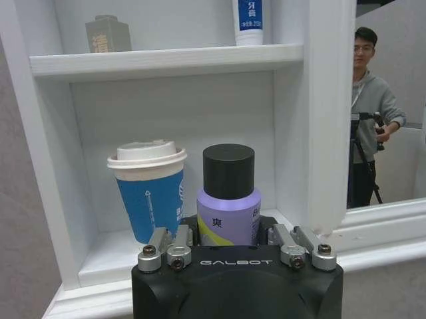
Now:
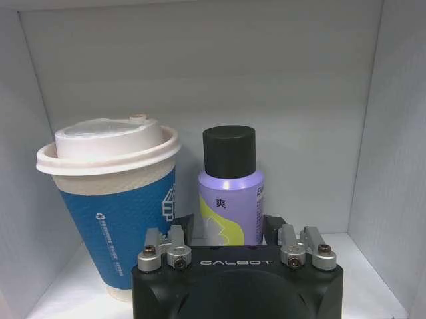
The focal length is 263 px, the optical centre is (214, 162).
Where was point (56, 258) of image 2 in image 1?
[92, 237]
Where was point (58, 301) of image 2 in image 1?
[100, 261]
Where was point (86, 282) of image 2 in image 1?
[116, 250]
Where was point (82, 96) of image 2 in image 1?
[109, 128]
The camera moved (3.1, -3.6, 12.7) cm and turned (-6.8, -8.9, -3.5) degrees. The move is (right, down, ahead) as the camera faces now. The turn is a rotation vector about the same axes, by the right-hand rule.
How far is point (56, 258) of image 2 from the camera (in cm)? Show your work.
In image 1: (92, 237)
Lens distortion: small
With the camera's turn undone = (92, 237) rotated by (6.8, 8.9, 3.5) degrees = (138, 195)
Disparity in x = 138 - 56 = 82 px
Pixels from centre = 138 - 214 = -76 px
Depth = (focal length · move right - pixels from centre · move ahead) / disparity = (263 · 3.1 - (-76) · 12.7) / 82 = (815.3 - (-965.2)) / 82 = 1780.5 / 82 = 21.7 cm
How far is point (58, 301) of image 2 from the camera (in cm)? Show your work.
In image 1: (100, 261)
Lens distortion: small
With the camera's turn undone = (100, 261) rotated by (6.8, 8.9, 3.5) degrees = (144, 217)
Disparity in x = 144 - 58 = 86 px
Pixels from centre = 144 - 214 = -70 px
Depth = (focal length · move right - pixels from centre · move ahead) / disparity = (263 · 3.1 - (-70) · 12.7) / 86 = (815.3 - (-889)) / 86 = 1704.3 / 86 = 19.8 cm
